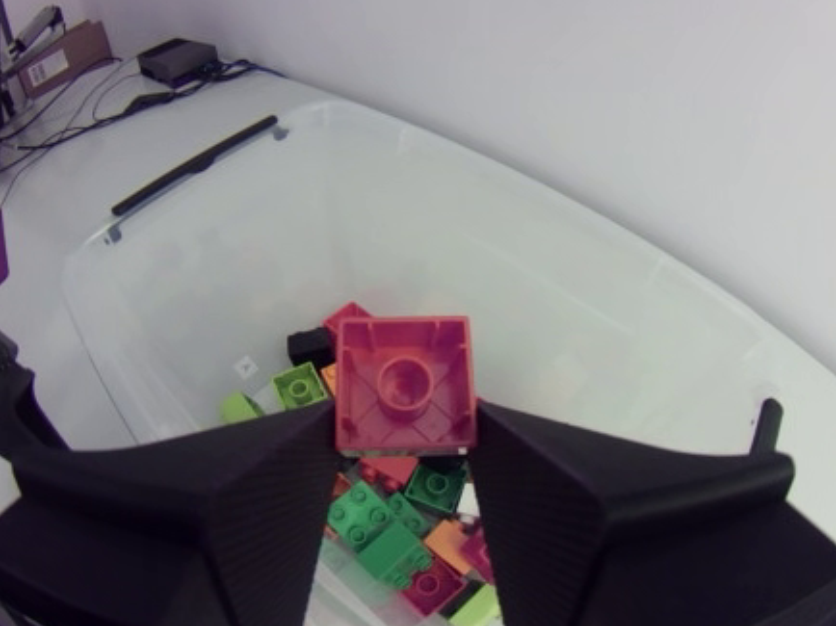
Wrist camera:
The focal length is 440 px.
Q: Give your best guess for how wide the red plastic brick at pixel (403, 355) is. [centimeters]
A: ~3.0 cm
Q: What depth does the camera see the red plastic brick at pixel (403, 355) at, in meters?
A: ~0.104 m
